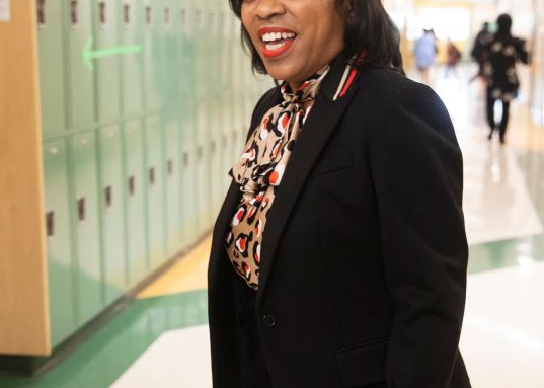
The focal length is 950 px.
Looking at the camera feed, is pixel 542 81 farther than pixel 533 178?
Yes

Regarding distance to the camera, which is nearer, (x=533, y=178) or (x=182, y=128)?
(x=182, y=128)

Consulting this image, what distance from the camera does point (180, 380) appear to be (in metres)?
3.98

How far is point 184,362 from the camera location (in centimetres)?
420

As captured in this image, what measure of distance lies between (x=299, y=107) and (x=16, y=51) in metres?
2.73

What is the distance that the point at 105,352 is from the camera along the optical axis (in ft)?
14.3

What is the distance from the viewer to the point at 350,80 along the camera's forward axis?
1.37m

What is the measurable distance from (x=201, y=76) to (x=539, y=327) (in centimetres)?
301

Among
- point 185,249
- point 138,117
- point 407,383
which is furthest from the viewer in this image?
point 185,249

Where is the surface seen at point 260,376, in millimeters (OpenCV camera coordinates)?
(-19, 318, 1654)

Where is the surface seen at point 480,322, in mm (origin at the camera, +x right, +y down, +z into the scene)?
(1037, 640, 4653)

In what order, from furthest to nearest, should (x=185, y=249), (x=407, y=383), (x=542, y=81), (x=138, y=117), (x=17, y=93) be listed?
(x=542, y=81), (x=185, y=249), (x=138, y=117), (x=17, y=93), (x=407, y=383)

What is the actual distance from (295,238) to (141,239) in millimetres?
4108

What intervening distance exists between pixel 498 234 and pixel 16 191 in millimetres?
3844

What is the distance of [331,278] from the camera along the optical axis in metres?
1.33

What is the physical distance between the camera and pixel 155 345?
14.5 ft

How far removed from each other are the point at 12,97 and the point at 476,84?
76.0 ft

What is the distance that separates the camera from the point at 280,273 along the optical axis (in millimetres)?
1352

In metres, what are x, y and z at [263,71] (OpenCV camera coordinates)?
(-0.01, -0.21, 1.61)

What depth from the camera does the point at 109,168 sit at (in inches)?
191

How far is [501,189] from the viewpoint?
8642 millimetres

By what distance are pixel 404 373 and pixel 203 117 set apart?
17.7 feet

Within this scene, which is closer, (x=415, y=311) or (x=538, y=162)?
(x=415, y=311)
